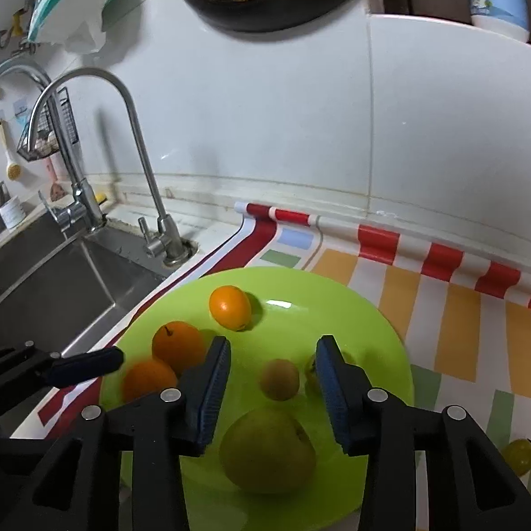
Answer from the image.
> From the gripper camera's point of view, where exactly is the small orange citrus? Please answer with x, y, z in centimeters using the axes x right, y down, z forward.
(-3.2, 2.8, 20.6)
> camera frame is x right, y down, z forward. where is the pale green apple, in centimeters?
(-0.2, 8.2, 10.5)
